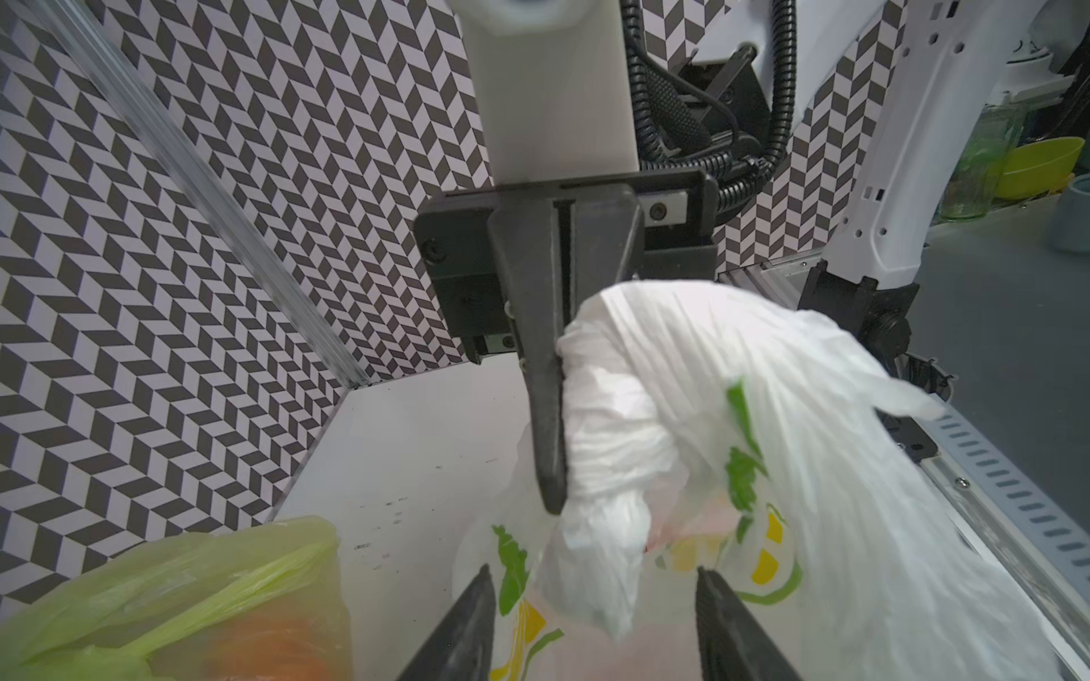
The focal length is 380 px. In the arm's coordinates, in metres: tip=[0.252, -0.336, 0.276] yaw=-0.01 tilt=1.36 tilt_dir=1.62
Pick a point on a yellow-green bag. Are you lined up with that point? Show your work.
Yellow-green bag: at (176, 589)
Where the gripper would land, going straight down: (576, 579)
Error right in the picture ≈ -0.312 m
Error up in the picture ≈ 0.070 m (measured parallel to the ground, though from here the point appears below the landing spot)
Picture right, in the arm's axes = (cos(yaw), sin(yaw)) = (cos(-0.01), sin(-0.01)) = (1.000, -0.010)
Picture up, in the arm's axes = (-sin(yaw), cos(yaw)) = (0.010, 1.000)
Move = error right × picture right + error up × picture up = -0.312 × (1.000, -0.010) + 0.070 × (0.010, 1.000) = (-0.311, 0.073) m
Target = tip + move = (0.252, -0.336) + (-0.311, 0.073) = (-0.059, -0.263) m
Distance to move = √((-0.311)² + 0.073²) = 0.319 m
Lined up (within 0.02 m)? 0.319 ≥ 0.02, so no
